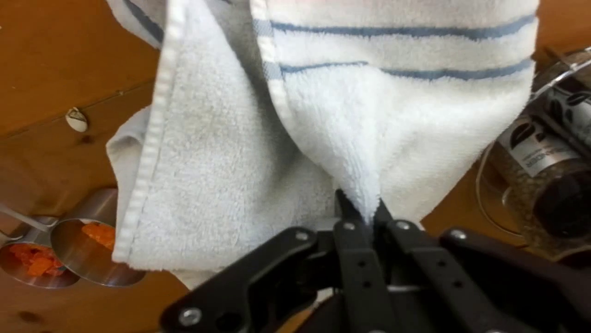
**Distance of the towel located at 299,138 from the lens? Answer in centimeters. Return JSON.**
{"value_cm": 15.1}

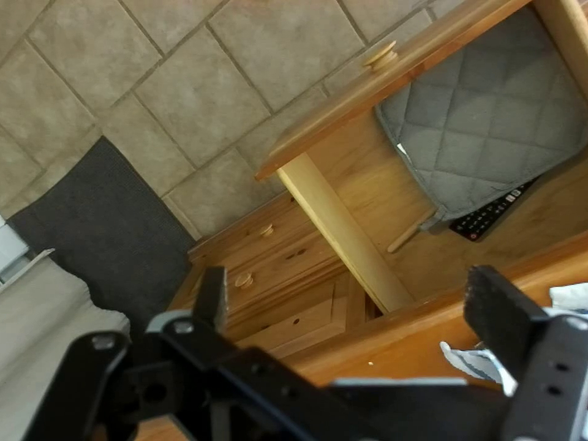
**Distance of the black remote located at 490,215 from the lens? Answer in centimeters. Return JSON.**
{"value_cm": 67.4}

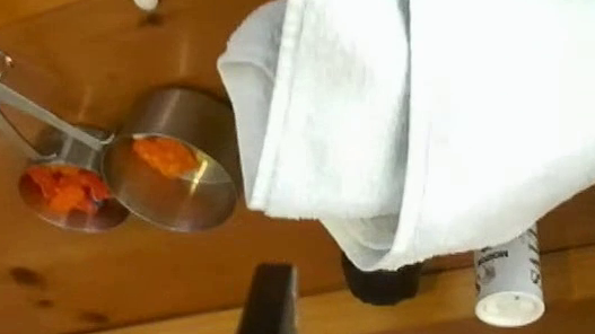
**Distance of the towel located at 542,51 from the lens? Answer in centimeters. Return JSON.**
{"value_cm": 34.7}

